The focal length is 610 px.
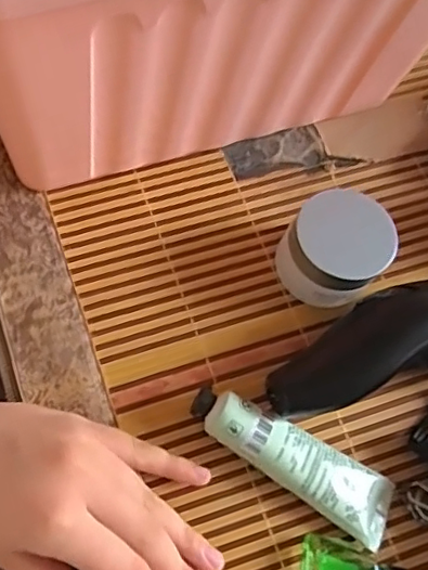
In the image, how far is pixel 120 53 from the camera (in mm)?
269

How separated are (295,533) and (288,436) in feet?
0.164

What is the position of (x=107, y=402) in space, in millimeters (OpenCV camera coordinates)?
(-58, 63, 323)

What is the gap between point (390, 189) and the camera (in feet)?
1.316

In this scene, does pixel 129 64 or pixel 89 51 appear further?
pixel 129 64

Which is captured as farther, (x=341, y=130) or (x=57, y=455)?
(x=341, y=130)

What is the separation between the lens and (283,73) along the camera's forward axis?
341 millimetres

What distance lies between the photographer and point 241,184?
38.3 cm

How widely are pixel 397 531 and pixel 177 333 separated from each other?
0.151 meters

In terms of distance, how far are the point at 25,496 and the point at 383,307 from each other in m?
0.195

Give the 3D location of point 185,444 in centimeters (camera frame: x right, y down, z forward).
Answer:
(-1.6, 8.4, 32.4)

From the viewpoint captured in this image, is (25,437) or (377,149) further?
(377,149)

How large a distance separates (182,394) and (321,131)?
7.62 inches

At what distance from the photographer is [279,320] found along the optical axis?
35.7cm

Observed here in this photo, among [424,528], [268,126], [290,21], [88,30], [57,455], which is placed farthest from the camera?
[268,126]

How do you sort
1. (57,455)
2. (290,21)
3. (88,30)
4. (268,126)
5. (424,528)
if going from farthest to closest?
1. (268,126)
2. (424,528)
3. (290,21)
4. (57,455)
5. (88,30)

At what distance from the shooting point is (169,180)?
14.84 inches

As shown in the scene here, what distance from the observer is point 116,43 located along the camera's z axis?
261 millimetres

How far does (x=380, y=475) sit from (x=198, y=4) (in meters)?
0.248

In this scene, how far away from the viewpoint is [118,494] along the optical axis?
0.272 meters

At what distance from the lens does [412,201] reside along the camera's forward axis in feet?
1.314

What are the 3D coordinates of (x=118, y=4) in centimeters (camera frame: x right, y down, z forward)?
(-3.6, -10.4, 22.4)

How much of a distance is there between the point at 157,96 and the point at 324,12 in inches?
3.52
